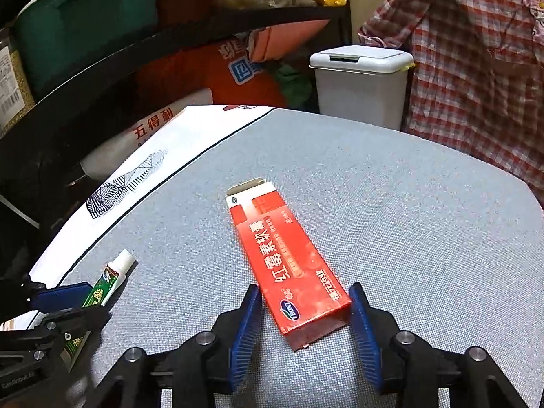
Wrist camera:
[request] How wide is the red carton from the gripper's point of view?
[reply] 0.033 metres
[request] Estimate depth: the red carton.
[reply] 0.119 metres
